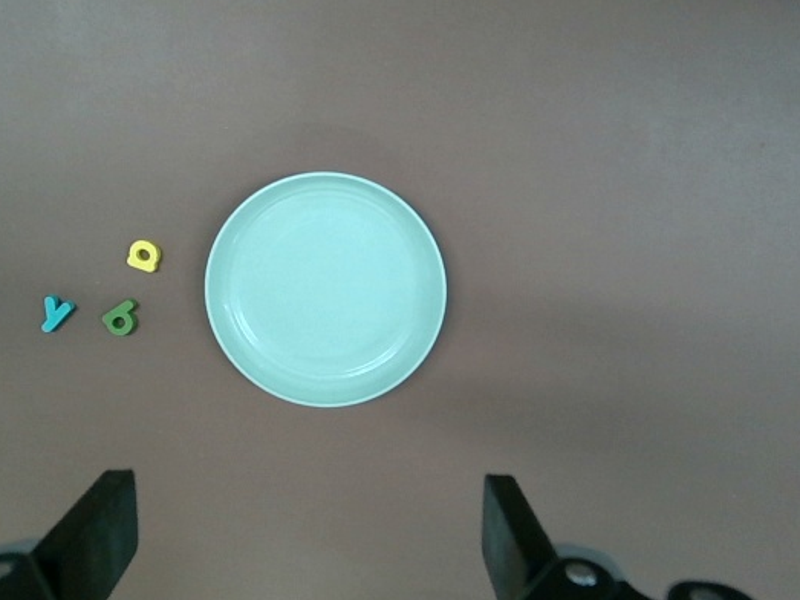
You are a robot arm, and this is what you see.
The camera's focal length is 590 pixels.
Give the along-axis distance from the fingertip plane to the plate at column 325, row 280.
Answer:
Something like 34.4 cm.
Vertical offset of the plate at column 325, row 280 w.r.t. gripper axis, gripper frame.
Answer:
Target offset 1.2 cm up.
